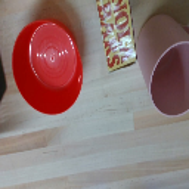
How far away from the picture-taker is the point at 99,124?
37.0 cm

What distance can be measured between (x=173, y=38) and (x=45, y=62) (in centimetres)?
20.8

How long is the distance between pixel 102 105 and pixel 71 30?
12.1cm

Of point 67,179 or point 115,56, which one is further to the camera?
point 67,179

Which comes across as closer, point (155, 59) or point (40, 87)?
point (155, 59)

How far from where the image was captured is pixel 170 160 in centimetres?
39.9

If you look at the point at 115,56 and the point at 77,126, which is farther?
the point at 77,126

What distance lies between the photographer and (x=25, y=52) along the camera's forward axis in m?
0.310

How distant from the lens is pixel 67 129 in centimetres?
37.6

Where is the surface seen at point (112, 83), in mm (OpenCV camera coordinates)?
(34, -15, 336)

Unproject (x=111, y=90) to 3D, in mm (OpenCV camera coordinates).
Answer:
(31, -5, 341)

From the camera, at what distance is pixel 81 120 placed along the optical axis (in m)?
0.367

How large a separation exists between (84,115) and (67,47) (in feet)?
0.359

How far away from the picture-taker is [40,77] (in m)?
0.332

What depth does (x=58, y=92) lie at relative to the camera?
33.3cm

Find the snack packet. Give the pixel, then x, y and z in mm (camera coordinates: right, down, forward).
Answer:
(119,33), at (25, -47, 190)

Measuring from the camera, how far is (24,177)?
42.9 centimetres

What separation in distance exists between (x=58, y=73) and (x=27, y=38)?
0.065 m
